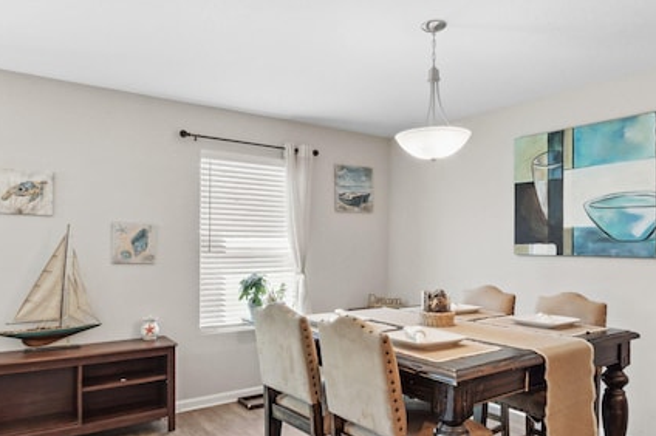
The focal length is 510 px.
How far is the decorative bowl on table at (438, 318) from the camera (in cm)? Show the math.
Opposite edges: (420, 320), (455, 319)
Actual span ≈ 17.5 cm
Span in the image = √((455 - 420)² + (320 - 319)²) = 35 px
Depth = focal length × actual span / span in the image = 510 × 17.5 / 35 = 255.0 cm
